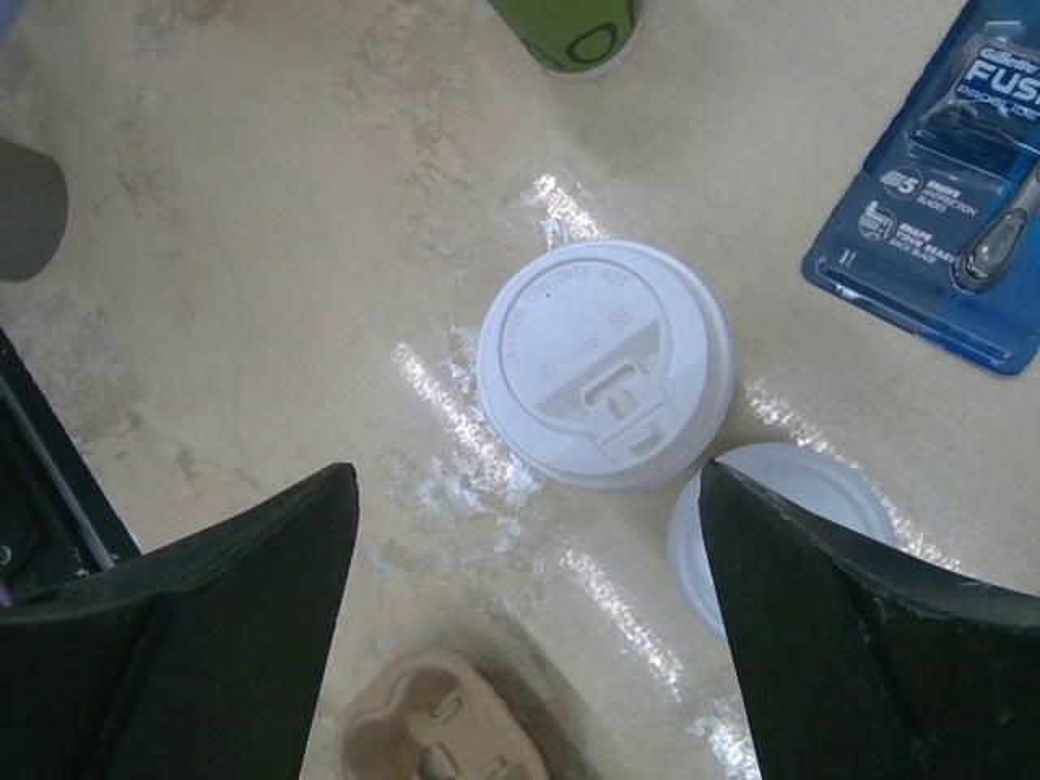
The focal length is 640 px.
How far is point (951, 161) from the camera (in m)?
0.284
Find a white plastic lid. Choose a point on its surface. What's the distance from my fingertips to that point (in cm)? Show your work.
Where the fingertips would meet: at (526, 477), depth ≈ 14.9 cm
White plastic lid: at (608, 361), depth ≈ 21.3 cm
Forward = object depth - fingertip depth = 21.3 - 14.9 = 6.4 cm
Right of the fingertips ≈ 2.7 cm
Down from the fingertips ≈ -3.1 cm
Straight-line distance = sqrt(forward^2 + right^2 + down^2) = sqrt(6.4^2 + 2.7^2 + (-3.1)^2) = 7.6 cm
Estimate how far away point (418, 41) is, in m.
0.388
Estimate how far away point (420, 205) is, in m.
0.379
